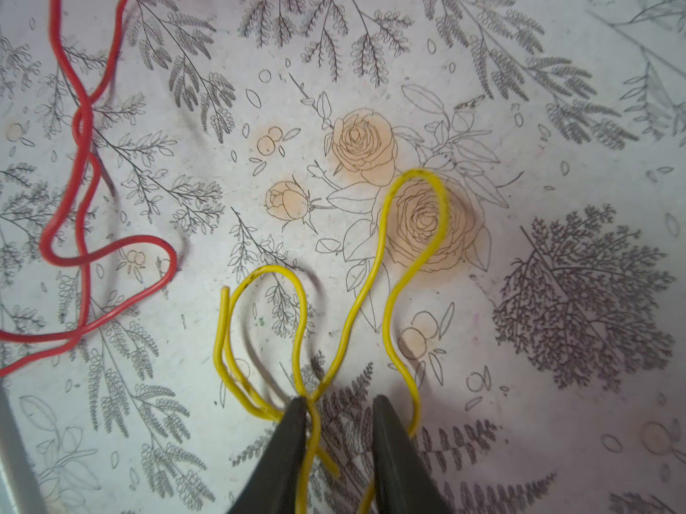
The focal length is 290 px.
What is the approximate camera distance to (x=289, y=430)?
0.08 m

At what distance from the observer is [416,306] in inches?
4.29

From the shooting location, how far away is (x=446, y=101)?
12.0 cm

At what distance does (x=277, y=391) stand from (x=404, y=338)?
2.01 inches

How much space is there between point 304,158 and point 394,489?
108mm

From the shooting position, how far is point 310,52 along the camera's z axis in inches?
5.08

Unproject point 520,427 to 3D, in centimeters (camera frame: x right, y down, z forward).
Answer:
(6.1, 5.4, 10.0)

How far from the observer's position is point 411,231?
4.46 inches

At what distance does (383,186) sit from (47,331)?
0.15 metres

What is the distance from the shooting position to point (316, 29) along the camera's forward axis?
0.428 feet

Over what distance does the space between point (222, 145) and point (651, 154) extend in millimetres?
171

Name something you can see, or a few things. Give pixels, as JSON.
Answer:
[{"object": "yellow cable", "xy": [417, 172]}, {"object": "red cable", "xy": [82, 119]}]

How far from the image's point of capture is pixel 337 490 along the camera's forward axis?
0.10 metres

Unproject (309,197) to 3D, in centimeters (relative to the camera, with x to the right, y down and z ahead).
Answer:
(-1.4, -2.3, 11.9)

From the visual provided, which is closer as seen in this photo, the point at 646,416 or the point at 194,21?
the point at 646,416

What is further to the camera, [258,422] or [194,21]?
[194,21]

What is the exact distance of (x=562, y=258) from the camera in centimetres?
10.7
